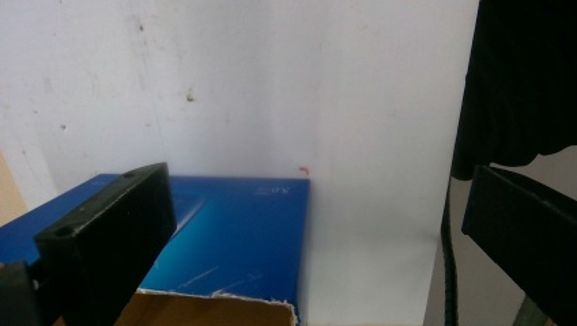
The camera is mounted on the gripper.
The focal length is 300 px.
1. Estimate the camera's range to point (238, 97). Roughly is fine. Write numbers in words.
Twenty-nine centimetres.
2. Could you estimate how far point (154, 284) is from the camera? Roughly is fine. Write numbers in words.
Eighteen centimetres.
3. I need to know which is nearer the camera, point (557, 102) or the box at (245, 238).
The box at (245, 238).
